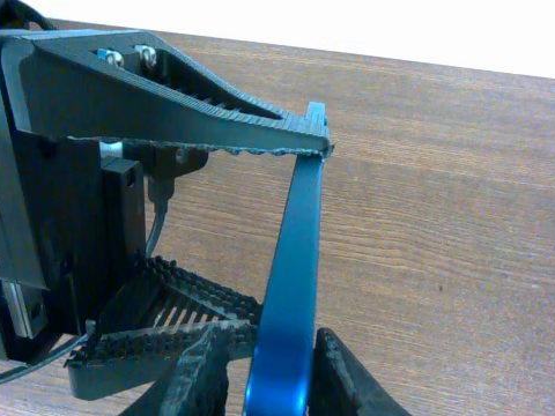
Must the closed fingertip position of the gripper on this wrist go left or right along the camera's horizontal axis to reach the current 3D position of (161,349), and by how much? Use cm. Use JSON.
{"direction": "left", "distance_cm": 3.9}

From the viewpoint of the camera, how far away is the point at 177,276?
0.171 m

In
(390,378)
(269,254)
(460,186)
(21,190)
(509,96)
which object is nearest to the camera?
(21,190)

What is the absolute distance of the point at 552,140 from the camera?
0.393 meters

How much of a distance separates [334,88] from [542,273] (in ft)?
0.902

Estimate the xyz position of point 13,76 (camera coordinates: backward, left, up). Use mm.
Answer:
(-81, 58, 29)

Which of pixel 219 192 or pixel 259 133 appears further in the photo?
pixel 219 192

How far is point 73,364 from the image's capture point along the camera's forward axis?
0.126 metres

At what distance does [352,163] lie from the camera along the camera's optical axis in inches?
15.21

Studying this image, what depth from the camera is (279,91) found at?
1.410ft

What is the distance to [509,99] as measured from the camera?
41.7 centimetres

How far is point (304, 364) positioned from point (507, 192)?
1.225 ft

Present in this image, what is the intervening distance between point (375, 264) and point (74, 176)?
0.276 metres

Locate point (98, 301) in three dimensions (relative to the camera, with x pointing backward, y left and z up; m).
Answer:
(-0.149, 0.072, -0.037)

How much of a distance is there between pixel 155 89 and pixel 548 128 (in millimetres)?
444

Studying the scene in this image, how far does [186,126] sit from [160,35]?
44.8cm

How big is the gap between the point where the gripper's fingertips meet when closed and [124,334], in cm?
6.9

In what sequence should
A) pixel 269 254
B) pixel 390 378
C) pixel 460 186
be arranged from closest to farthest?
pixel 390 378 < pixel 269 254 < pixel 460 186

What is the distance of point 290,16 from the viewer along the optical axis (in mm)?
424

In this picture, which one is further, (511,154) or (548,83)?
(548,83)

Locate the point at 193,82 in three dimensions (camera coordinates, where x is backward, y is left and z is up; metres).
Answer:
(-0.122, 0.027, 0.041)

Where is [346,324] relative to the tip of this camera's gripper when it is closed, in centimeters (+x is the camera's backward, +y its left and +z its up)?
(-22.3, -6.0, -6.4)

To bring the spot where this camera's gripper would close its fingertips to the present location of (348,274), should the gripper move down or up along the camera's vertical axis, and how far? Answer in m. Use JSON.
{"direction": "down", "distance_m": 0.025}

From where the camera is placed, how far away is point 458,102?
0.417 m

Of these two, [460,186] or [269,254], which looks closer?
[269,254]

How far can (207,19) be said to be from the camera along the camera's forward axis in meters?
0.449

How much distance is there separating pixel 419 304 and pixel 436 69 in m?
0.277
